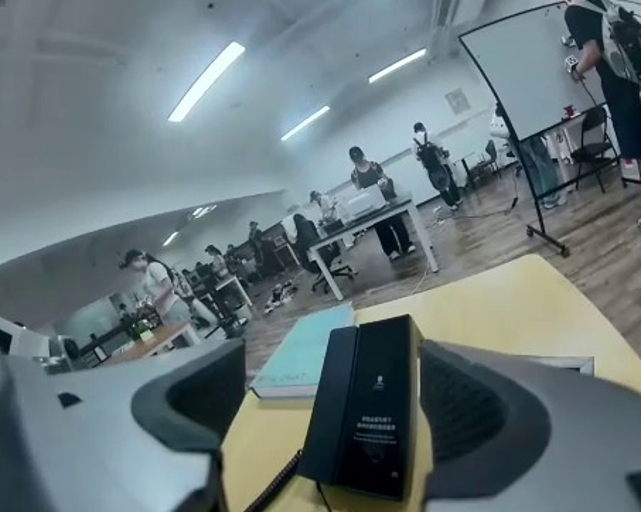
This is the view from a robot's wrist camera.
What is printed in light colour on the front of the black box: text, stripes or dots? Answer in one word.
Text

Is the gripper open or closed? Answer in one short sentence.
The gripper is open.

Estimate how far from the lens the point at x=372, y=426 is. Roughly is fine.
0.2m.

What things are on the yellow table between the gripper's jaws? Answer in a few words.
A black box, a light teal book-like item and a black cord

